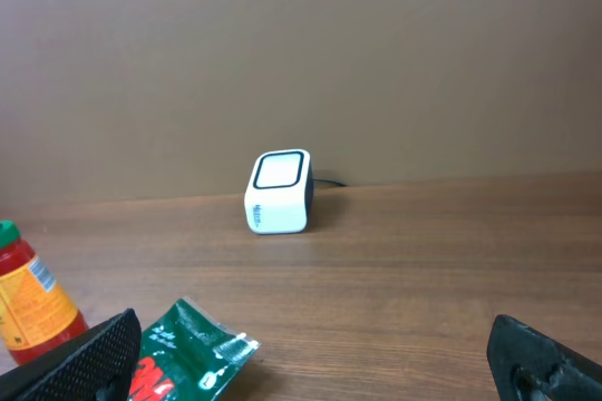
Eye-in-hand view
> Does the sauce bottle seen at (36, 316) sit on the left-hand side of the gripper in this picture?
Yes.
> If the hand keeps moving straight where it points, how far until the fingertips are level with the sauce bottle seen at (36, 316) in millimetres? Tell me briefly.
The sauce bottle seen at (36, 316): 169 millimeters.
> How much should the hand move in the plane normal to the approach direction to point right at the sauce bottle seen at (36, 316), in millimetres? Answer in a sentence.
It's 244 millimeters to the left and 153 millimeters down in the gripper's frame.
